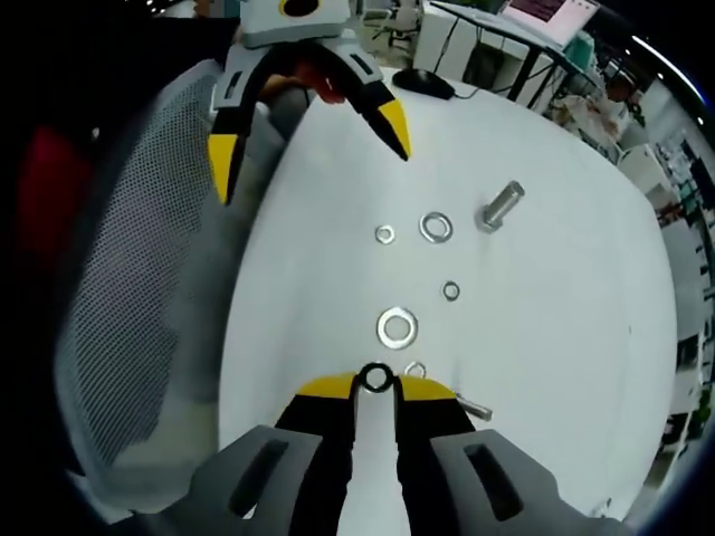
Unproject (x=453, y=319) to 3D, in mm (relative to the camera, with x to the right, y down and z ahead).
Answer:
(79, 42, 203)

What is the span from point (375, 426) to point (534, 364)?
0.173m

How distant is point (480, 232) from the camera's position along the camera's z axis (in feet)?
0.761

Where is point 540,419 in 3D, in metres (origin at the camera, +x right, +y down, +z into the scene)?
(0.192, 0.161, 0.170)

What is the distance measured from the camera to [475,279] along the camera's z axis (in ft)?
0.707

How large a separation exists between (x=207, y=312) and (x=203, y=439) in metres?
0.139

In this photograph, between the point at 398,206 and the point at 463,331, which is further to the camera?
the point at 398,206

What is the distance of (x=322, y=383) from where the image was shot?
3.60 inches

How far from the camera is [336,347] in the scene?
19.2 centimetres

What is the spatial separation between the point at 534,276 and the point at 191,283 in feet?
1.183

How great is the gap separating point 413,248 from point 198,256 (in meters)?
0.212

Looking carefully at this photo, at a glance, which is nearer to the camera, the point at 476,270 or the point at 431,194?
the point at 476,270

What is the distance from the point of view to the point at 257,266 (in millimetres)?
210

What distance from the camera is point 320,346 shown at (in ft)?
0.628

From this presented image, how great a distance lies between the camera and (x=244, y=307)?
0.198 m

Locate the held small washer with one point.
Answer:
[375,380]

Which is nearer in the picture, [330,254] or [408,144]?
[408,144]

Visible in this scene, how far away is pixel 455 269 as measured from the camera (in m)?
0.217
